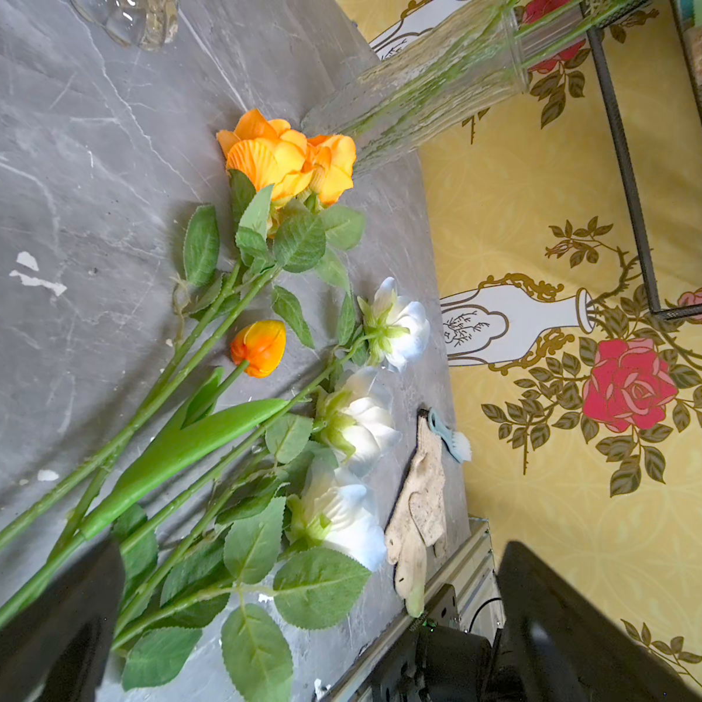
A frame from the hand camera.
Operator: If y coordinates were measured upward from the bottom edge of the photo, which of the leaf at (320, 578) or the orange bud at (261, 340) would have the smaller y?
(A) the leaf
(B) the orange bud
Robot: A
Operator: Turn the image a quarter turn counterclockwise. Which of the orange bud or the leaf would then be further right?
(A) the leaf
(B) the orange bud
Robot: A
